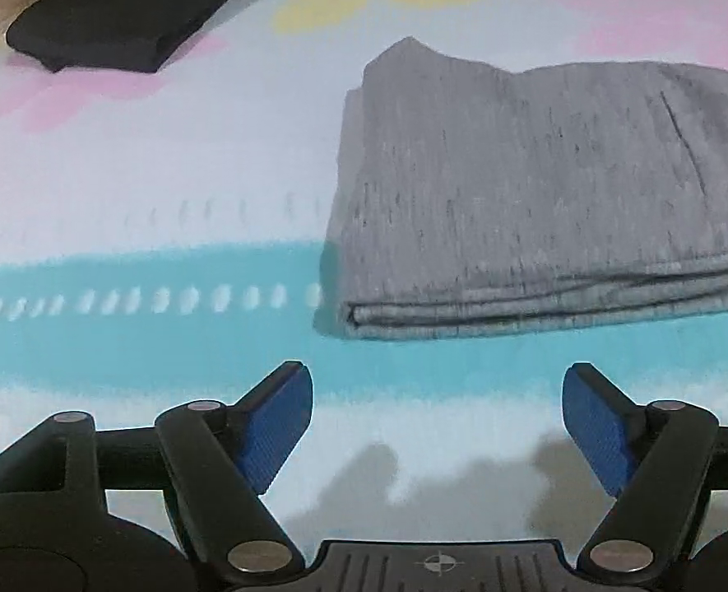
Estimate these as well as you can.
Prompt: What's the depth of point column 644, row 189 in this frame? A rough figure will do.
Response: Approximately 30 centimeters.

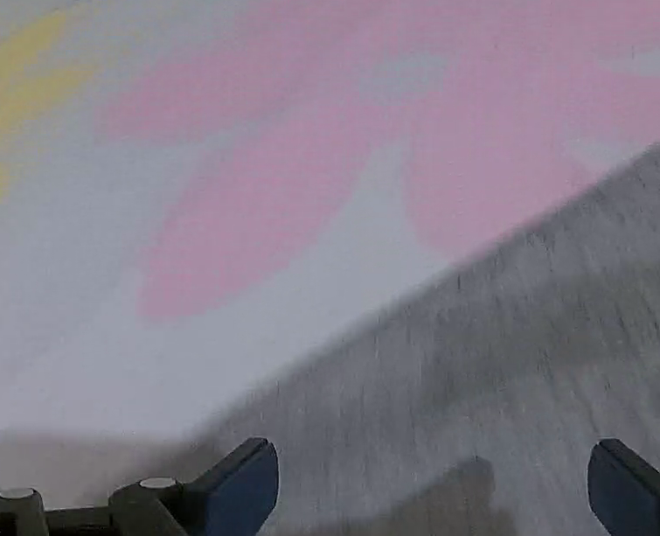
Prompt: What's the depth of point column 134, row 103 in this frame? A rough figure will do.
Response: Approximately 28 centimeters.

